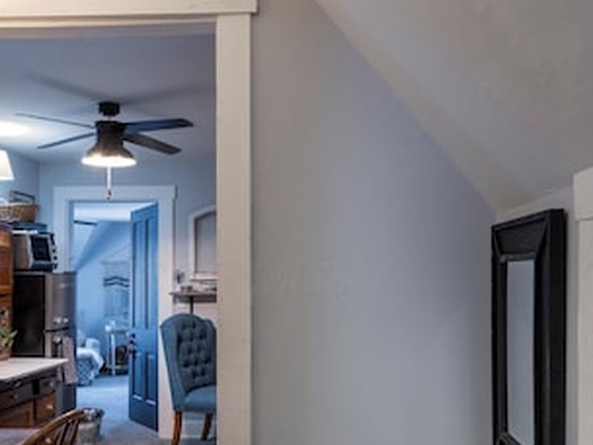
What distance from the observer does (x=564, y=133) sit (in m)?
1.22

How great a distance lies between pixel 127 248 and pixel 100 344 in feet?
4.96

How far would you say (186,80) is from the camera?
3.97 meters

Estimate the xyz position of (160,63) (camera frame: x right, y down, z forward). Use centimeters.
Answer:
(-73, -84, 360)

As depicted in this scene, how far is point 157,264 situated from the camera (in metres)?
6.11

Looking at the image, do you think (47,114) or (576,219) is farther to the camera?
(47,114)

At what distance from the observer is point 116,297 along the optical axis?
995cm

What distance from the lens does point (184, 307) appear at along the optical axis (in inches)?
230

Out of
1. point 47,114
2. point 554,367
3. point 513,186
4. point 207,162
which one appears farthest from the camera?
point 207,162

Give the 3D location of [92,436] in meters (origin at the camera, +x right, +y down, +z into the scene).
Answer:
(-1.74, 1.82, 5.44)

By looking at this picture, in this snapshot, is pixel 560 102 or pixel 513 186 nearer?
pixel 560 102

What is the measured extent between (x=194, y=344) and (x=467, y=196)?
149 inches

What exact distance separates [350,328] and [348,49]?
79 centimetres

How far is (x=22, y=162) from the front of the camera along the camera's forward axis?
5828mm

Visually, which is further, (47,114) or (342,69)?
(47,114)

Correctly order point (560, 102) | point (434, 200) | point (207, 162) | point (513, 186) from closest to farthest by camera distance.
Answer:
point (560, 102)
point (513, 186)
point (434, 200)
point (207, 162)

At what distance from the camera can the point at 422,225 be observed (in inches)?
77.3

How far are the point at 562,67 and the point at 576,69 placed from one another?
0.03 metres

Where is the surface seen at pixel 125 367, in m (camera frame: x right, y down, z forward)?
(-2.56, 2.18, 9.69)

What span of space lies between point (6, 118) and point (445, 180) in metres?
3.61

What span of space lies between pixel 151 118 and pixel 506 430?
12.3 feet

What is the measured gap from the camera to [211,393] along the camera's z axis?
5144 millimetres

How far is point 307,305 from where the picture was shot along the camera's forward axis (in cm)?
192
